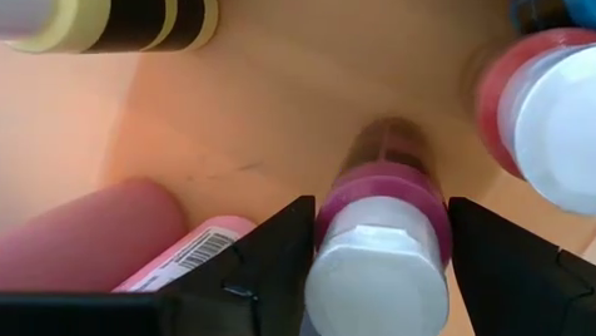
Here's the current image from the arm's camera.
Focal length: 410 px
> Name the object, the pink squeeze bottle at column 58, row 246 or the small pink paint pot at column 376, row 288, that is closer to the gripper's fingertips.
the small pink paint pot
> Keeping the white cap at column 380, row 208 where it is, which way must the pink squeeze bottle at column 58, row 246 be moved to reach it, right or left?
right
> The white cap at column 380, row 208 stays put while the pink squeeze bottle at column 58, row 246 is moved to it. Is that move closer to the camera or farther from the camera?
closer
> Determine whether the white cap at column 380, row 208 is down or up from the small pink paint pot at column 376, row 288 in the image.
up
